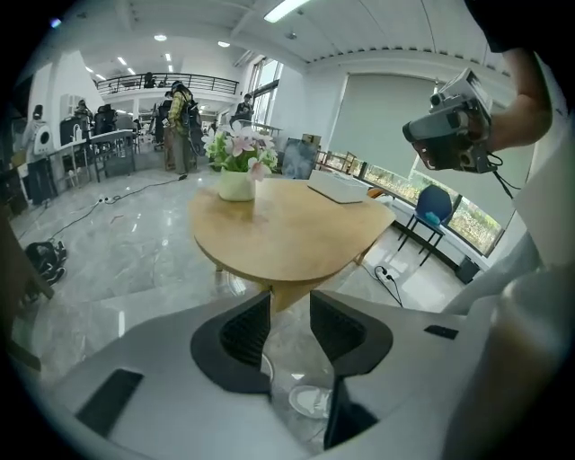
Find any table and give the pixel.

[288, 234]

Check whether the distance from the camera to the surface at [241, 133] is below 0.5 meters. (Y/N)

Y.

